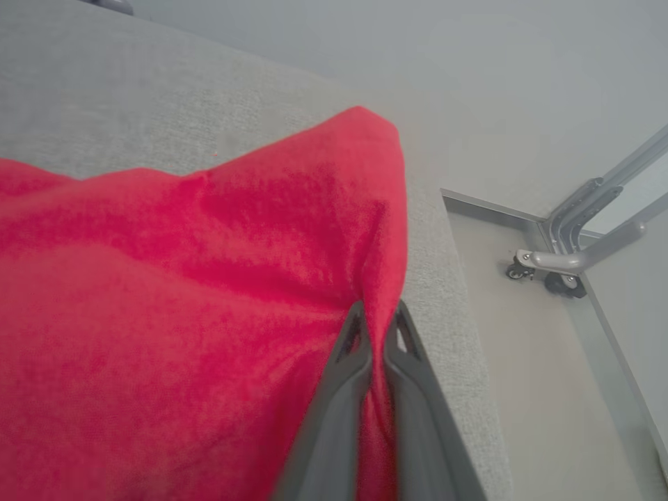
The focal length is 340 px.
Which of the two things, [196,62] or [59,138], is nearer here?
[59,138]

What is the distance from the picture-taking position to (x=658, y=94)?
0.588 metres

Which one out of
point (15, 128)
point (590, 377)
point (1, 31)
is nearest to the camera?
point (15, 128)

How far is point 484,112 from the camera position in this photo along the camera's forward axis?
0.633m

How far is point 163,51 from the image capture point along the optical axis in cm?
26.1

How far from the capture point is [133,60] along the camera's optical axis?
0.242m

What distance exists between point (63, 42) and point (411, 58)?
47.7cm

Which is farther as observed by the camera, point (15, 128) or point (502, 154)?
point (502, 154)

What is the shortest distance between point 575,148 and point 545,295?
1.102 ft

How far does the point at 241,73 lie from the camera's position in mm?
280

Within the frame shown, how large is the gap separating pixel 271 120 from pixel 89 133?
0.107 metres

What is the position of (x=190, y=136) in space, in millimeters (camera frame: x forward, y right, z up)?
(213, -82, 65)

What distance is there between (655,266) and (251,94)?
798 millimetres

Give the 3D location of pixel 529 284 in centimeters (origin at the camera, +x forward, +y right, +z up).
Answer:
(77.5, 46.9, -8.0)

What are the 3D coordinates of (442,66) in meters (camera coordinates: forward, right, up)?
(0.570, 0.179, 0.303)

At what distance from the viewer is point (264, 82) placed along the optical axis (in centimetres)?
28.3

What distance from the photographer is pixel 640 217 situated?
2.188 ft

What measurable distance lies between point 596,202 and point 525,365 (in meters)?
0.478

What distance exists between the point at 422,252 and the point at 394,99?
0.472 metres

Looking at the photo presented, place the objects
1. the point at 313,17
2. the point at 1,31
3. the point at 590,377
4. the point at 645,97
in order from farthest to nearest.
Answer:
the point at 590,377 > the point at 645,97 > the point at 313,17 > the point at 1,31

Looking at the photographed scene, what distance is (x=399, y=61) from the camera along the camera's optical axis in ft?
1.862

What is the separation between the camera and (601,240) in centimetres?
71.6

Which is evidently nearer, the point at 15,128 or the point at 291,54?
the point at 15,128
